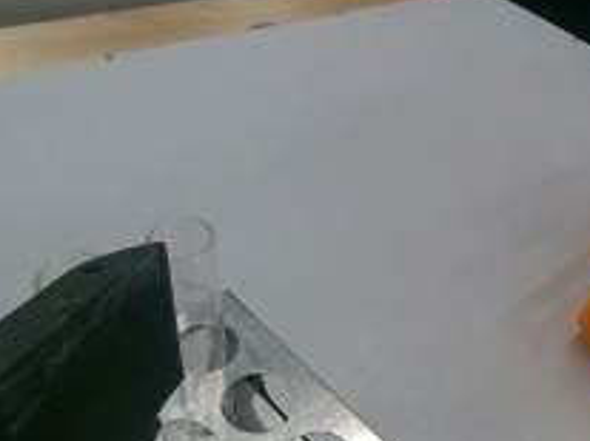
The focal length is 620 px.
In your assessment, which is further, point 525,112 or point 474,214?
point 525,112

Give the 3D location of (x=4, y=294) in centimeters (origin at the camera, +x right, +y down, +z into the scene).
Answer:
(-11.7, 3.1, 27.8)

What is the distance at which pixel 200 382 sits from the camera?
6.42 inches

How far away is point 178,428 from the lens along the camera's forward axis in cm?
15.3

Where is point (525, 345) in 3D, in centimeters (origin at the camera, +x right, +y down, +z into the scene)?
(10.7, 5.8, 27.1)

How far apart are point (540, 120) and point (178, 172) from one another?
260 mm

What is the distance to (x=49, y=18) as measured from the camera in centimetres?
192.2

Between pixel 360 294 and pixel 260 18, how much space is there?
342 mm

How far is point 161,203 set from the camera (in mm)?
330

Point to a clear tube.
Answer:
(186, 285)

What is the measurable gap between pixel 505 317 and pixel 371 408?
3.41 inches

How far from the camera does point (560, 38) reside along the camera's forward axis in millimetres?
560

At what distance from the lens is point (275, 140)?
1.251 feet

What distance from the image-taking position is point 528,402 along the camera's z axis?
247 millimetres

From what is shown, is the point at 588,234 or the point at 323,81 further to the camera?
the point at 323,81

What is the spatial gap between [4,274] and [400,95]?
27.4cm

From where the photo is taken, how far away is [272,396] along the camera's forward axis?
0.533 feet

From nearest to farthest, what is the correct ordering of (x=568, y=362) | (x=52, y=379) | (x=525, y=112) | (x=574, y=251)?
(x=52, y=379) < (x=568, y=362) < (x=574, y=251) < (x=525, y=112)
